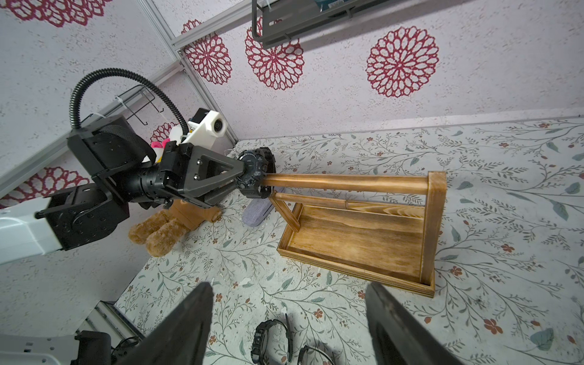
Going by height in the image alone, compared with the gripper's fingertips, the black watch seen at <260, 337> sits lower.
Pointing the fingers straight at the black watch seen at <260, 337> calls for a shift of 0.052 meters to the left and 0.293 meters down.
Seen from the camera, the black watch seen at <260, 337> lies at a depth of 0.347 meters.
